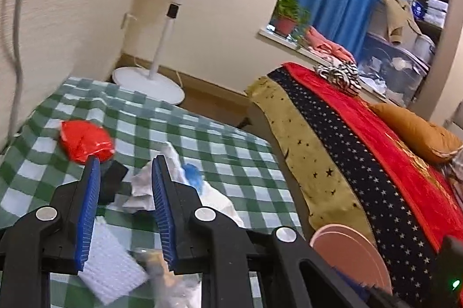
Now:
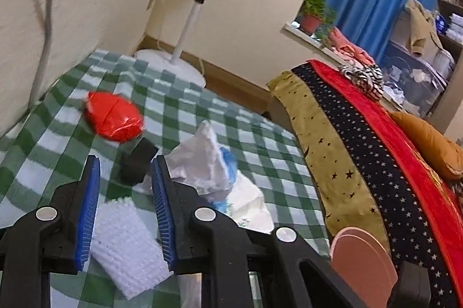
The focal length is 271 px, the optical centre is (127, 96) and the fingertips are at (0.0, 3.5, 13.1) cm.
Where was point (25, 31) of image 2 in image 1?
out of view
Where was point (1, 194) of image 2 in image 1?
out of view
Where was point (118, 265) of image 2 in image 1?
[93, 276]
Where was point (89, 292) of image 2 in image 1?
[71, 299]
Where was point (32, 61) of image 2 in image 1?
[6, 99]
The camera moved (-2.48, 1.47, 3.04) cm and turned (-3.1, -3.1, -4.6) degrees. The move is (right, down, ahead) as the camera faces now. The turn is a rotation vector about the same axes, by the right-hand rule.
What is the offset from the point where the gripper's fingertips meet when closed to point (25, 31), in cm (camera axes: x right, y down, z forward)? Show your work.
Same point in image 1: out of view, so can't triangulate
Estimated depth ~ 24.8 cm
Right of the camera ~ -10.0 cm
Down from the camera ~ -6.4 cm
From the fingertips = (right, down, depth) - fingertips = (-10.0, -6.4, 24.8) - (0.0, 3.5, 13.1) = (-10.0, -9.9, 11.7) cm
Between the fingers? no
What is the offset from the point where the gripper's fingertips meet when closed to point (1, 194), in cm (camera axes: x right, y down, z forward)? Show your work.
Same point in image 1: out of view, so can't triangulate
Estimated depth ~ 19.9 cm
Right of the camera ~ -10.5 cm
Down from the camera ~ 8.3 cm
From the fingertips = (right, down, depth) - fingertips = (-10.5, 8.3, 19.9) - (0.0, 3.5, 13.1) = (-10.5, 4.8, 6.8) cm
Between the fingers? no
